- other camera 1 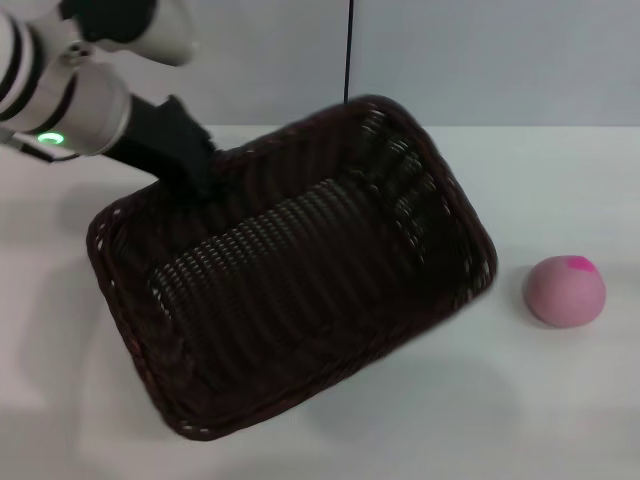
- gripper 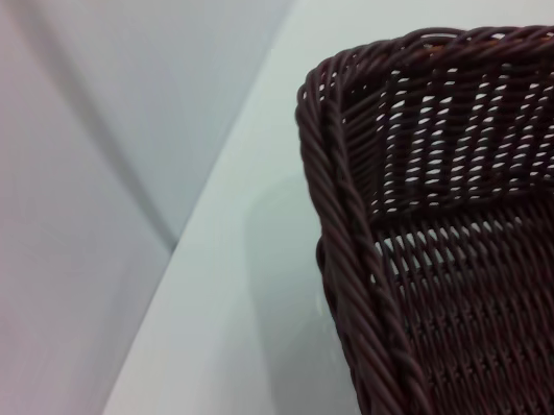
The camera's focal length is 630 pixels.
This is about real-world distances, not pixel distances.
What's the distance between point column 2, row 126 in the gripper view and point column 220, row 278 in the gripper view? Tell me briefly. Best guess: 17.8 centimeters.
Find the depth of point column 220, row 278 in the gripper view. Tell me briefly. 38.4 centimeters or so.
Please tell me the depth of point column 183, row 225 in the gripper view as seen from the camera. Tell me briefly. Around 39.6 centimeters.
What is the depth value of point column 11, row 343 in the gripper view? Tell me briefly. The depth is 27.0 centimeters.
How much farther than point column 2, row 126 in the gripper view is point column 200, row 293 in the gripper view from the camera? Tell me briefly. Roughly 14.4 centimeters farther from the camera.
